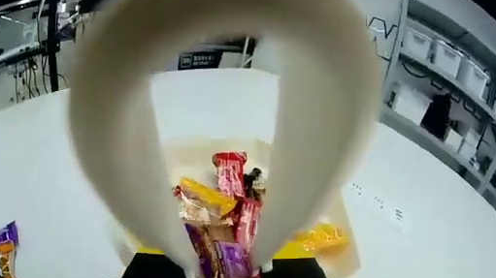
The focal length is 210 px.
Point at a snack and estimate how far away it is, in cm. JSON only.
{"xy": [228, 164], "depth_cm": 20.2}
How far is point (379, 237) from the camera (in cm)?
17.9
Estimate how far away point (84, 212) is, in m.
0.161
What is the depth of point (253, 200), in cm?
16.5
